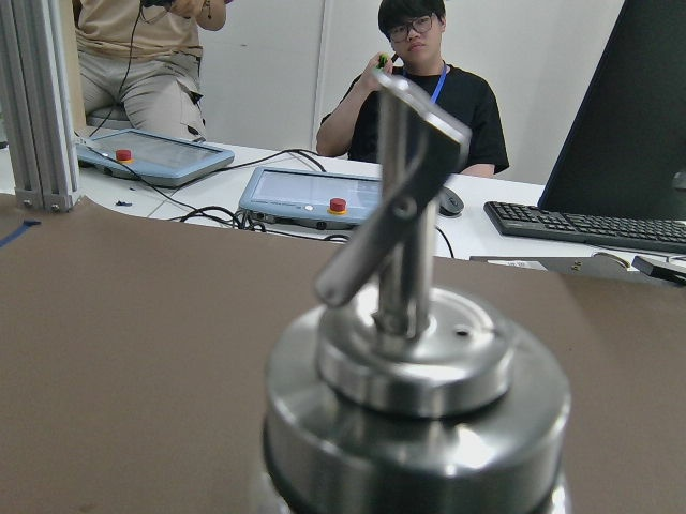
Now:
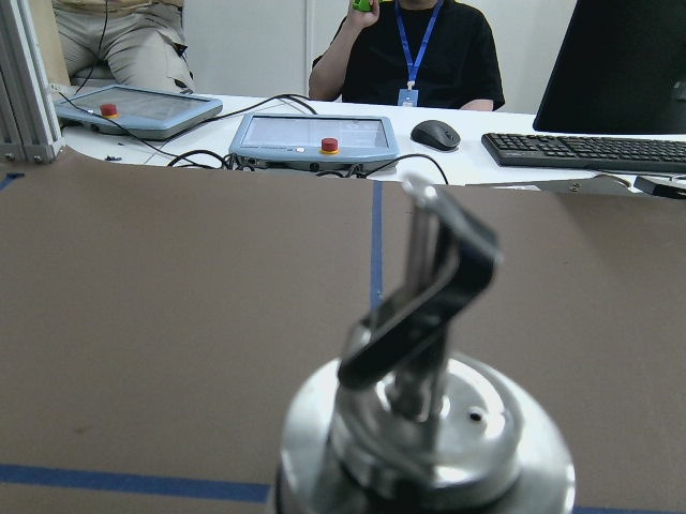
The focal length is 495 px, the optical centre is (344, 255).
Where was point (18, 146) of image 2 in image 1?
[38, 194]
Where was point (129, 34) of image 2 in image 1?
[147, 80]
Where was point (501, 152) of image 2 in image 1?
[503, 222]
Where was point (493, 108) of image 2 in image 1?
[494, 173]
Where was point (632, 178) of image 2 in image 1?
[631, 257]
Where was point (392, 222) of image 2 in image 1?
hidden
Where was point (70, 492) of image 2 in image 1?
out of view
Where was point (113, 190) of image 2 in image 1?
[127, 244]
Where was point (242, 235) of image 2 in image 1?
[253, 300]
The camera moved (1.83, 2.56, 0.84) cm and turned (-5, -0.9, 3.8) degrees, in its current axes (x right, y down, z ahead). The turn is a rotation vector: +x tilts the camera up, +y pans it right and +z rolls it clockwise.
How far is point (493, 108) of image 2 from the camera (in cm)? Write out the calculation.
Same point in image 1: (494, 173)
Lens distortion: small
Corrected for the turn = (494, 173) rotated by (5, 0.9, -3.8) degrees = (498, 117)
Parallax in y = 117 - 108 = 9 px, too small to triangulate
Estimated depth ≈ 154.0 cm
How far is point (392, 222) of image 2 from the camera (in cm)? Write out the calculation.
Same point in image 1: hidden, so can't triangulate
Estimated depth ≈ 50.4 cm
